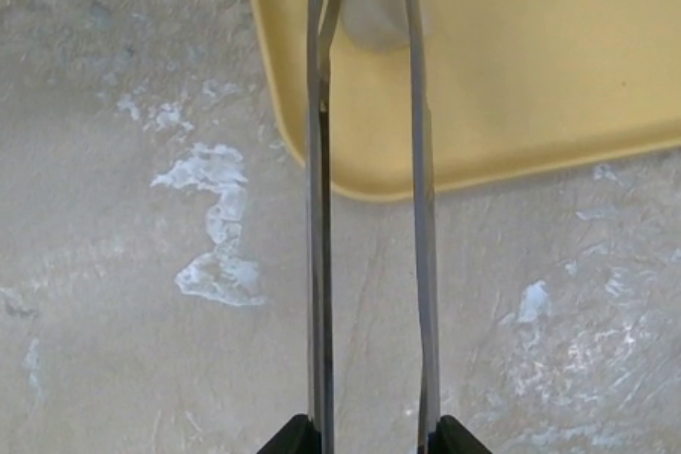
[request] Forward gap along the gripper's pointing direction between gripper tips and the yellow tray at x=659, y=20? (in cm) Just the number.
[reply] 12.9
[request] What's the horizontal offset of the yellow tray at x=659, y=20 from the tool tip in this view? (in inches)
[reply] right 3.8
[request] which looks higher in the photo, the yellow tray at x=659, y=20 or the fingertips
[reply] the yellow tray at x=659, y=20
